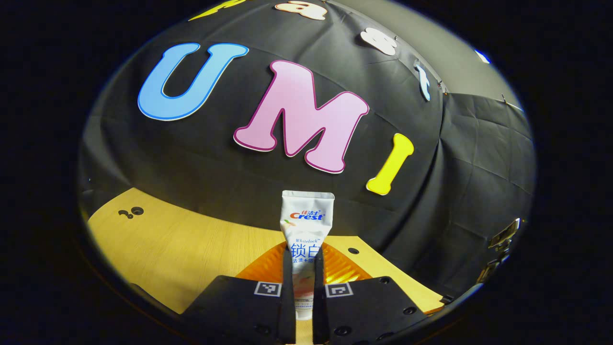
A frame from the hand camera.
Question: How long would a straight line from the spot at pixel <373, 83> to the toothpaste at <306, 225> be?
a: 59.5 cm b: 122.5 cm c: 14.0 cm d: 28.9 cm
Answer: a

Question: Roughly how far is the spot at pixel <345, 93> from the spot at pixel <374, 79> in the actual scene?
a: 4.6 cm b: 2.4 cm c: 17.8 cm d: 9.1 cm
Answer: c

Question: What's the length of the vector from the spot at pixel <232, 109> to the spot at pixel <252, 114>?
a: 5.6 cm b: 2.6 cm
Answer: a

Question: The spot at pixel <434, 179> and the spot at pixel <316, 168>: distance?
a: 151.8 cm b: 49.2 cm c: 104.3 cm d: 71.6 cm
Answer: d

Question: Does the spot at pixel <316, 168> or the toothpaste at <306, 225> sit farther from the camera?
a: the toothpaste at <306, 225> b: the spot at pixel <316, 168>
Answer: b

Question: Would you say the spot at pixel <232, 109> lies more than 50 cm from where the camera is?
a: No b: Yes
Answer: a

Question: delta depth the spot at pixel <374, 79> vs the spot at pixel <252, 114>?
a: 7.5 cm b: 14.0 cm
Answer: a

